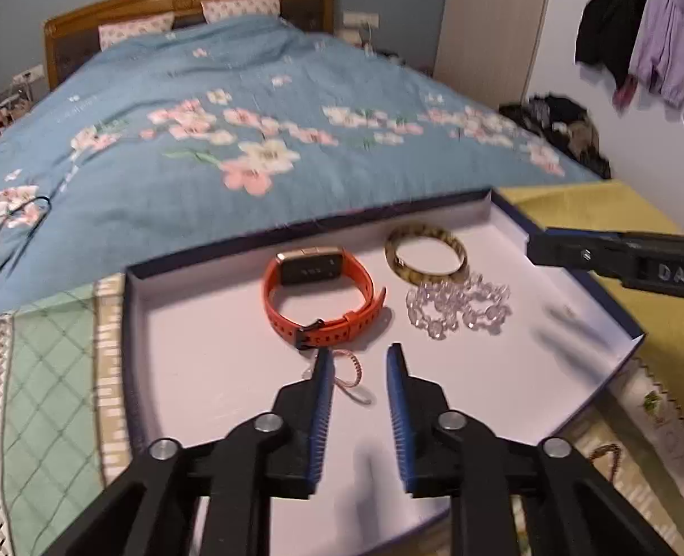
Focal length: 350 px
[request] How far is the surface at x=295, y=13 located from the surface at x=194, y=216 in cm?
[reply] 189.4
[request] How far is the surface at x=290, y=488 located from the surface at x=482, y=160 in cm?
[reply] 64.6
[request] How far is the surface at x=430, y=519 located from the surface at x=135, y=93 in cm?
[reply] 95.1
[request] 100 centimeters — is the surface at x=482, y=160 closer than that to the camera? Return a boolean.
[reply] true
[request] What's the camera depth reading for the surface at x=290, y=488 in cm?
[reply] 6.6
[request] Which has the larger distance to the camera, the surface at x=194, y=216 or the surface at x=430, y=519?
[reply] surface at x=194, y=216
